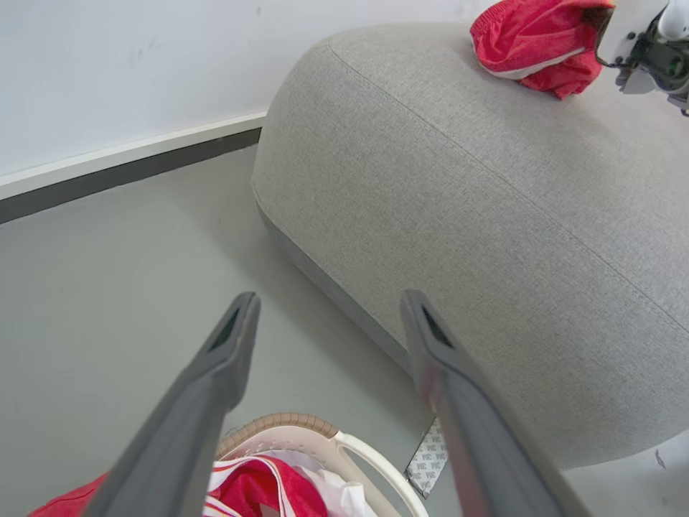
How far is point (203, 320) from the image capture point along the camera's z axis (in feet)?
1.551

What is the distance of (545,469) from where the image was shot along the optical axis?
2.24 inches

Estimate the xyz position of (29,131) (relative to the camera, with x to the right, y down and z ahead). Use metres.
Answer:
(-0.395, -0.162, 0.409)

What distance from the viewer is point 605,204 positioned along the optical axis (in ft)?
1.068

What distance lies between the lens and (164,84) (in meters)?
0.515

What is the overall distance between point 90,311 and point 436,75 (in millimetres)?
494

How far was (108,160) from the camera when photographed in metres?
0.511

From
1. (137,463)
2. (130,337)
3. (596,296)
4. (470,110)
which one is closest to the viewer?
(137,463)

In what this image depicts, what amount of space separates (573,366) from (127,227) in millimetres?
597

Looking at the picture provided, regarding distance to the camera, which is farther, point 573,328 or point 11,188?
point 11,188

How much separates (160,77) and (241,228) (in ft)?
0.832

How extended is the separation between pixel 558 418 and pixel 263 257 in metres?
0.449

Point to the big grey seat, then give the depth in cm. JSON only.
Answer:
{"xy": [508, 215], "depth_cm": 32.3}

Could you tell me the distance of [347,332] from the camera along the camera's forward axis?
54.8cm

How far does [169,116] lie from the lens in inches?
22.00

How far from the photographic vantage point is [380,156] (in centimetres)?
35.7

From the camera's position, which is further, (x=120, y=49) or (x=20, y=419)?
(x=120, y=49)

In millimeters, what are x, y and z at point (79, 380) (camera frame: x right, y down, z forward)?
(-302, 139, 368)
